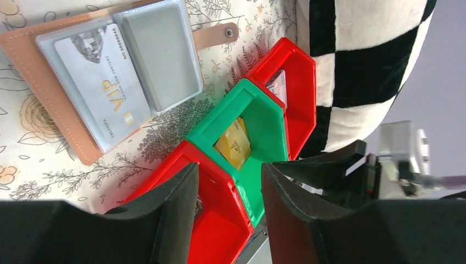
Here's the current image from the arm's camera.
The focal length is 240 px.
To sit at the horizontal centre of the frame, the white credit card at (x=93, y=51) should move right.
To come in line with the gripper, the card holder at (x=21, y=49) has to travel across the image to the right.
